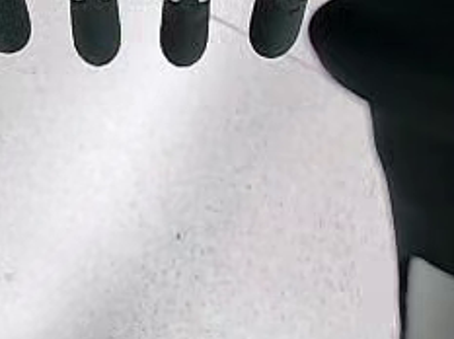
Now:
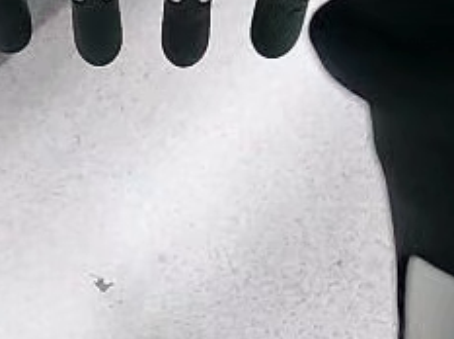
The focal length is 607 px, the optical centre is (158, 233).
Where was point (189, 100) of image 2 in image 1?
[1, 113]
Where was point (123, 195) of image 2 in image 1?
out of view
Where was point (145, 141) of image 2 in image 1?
out of view
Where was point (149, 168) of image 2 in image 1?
out of view
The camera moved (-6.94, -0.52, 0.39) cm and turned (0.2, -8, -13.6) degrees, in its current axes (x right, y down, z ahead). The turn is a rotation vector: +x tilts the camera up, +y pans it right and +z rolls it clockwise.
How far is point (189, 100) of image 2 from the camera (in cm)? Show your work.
Same point in image 1: (1, 113)
Lens distortion: small
With the camera's turn undone = (1, 113) rotated by (-0.2, 8, 13.6) degrees = (119, 95)
Disparity in x = 119 - 189 = -70 px
Pixels from centre = 119 - 158 = -39 px
Depth = (focal length * move right - pixels from centre * move ahead) / disparity = (607 * (-6.94) - (-39) * 0.39) / (-70) = (-4212.58 - (-15.21)) / (-70) = -4197.37 / (-70) = 60.0 cm
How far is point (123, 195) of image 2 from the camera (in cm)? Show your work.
Same point in image 1: out of view, so can't triangulate
Estimated depth ~ 56.7 cm
